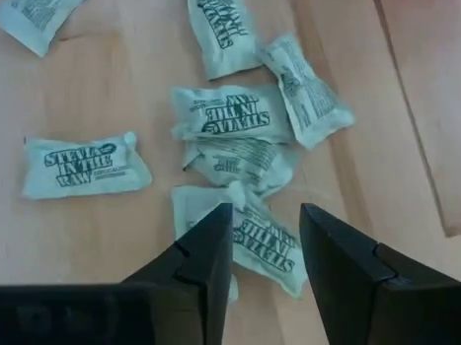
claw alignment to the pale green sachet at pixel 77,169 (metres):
left: 0.087, up: 0.003
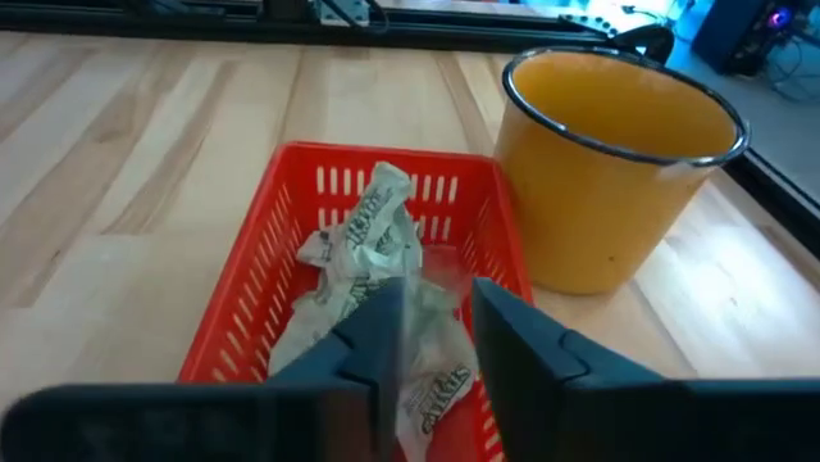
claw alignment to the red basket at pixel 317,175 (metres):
left: 0.056, up: 0.007
